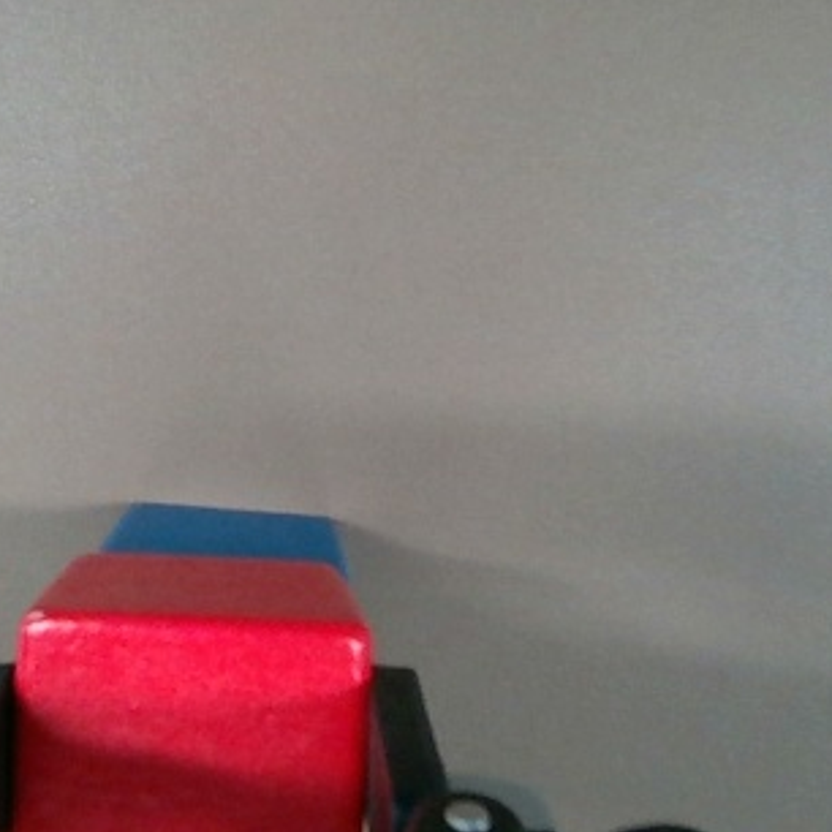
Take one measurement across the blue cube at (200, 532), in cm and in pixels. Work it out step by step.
True size ≈ 4.8 cm
Opposite edges: (118, 523), (339, 549)
Apparent size = √((339 − 118)² + (549 − 523)²) = 223 px
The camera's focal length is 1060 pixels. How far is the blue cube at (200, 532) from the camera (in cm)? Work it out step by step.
Distance = focal length × true size ÷ apparent size = 1060 × 4.8 ÷ 223 = 22.8 cm
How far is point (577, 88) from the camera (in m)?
0.234
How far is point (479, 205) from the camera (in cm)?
23.6
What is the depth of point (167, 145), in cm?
23.7
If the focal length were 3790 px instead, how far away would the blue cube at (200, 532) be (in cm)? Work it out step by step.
Distance = focal length × true size ÷ apparent size = 3790 × 4.8 ÷ 223 = 81.6 cm
